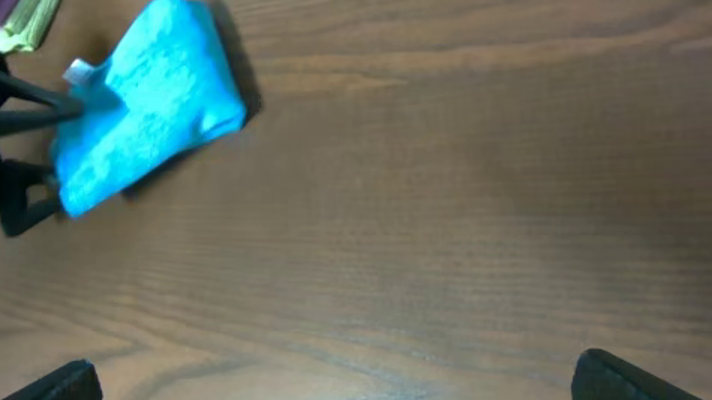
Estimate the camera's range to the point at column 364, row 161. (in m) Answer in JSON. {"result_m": 0.302}
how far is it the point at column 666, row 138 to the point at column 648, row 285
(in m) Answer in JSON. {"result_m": 0.073}
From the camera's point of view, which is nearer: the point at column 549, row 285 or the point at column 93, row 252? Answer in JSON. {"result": "point at column 549, row 285"}
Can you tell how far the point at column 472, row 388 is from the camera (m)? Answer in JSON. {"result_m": 0.237}
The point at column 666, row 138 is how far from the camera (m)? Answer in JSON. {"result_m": 0.244}
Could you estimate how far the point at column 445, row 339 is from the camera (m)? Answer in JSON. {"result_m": 0.249}
